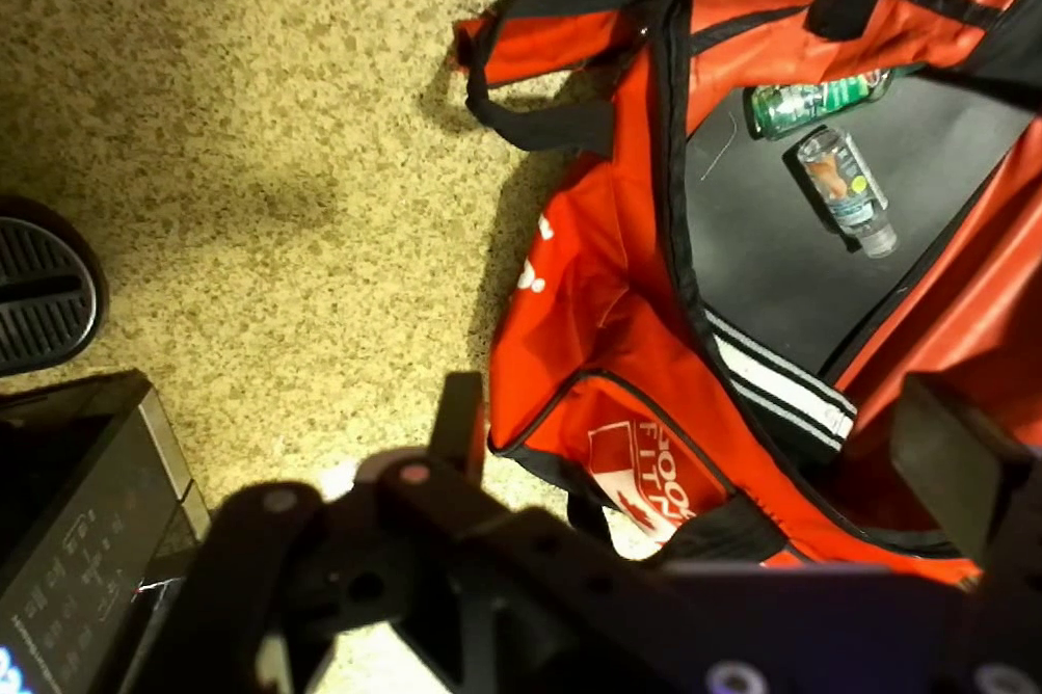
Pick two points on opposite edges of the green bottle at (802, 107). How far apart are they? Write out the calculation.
Physical size ~ 8.8 cm
Edge pixels: (747, 115), (880, 96)
Size in the image = sqrt((880 - 747)**2 + (115 - 96)**2) = 134 px
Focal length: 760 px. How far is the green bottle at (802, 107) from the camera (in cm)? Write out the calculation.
Distance from the camera = focal length * physical size / size in the image = 760 * 8.8 / 134 = 49.9 cm
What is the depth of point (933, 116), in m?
0.533
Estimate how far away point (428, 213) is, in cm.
50.6
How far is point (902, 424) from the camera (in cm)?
15.9
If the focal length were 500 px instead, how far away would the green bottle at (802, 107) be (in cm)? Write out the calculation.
Distance from the camera = focal length * physical size / size in the image = 500 * 8.8 / 134 = 32.8 cm
